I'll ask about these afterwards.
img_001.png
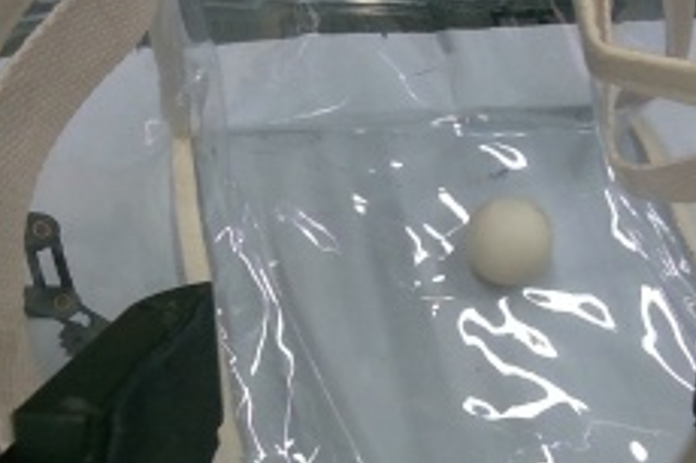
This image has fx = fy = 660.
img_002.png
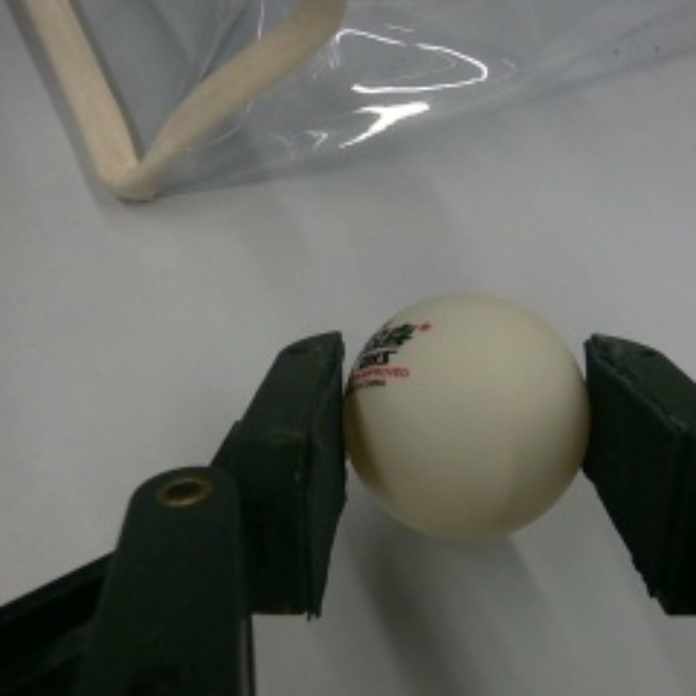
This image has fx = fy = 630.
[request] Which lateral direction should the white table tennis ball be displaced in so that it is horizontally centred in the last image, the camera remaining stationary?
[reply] left
